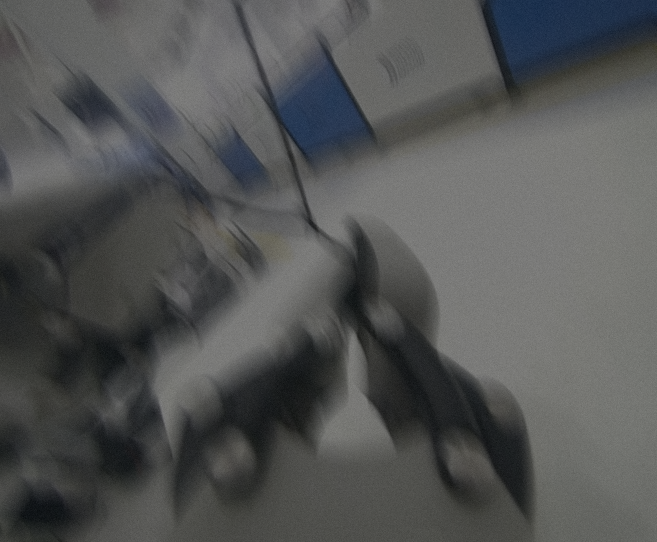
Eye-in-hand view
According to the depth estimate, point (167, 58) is five hundred twenty-six centimetres from the camera.
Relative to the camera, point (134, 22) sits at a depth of four hundred ninety-two centimetres.
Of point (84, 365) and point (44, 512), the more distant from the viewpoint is point (44, 512).
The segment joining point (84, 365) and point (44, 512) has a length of two hundred ten centimetres.
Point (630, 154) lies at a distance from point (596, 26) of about two hundred six centimetres.
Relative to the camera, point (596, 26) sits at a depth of one hundred forty-two centimetres.
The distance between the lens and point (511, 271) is twenty-five centimetres.
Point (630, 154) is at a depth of twenty-five centimetres.
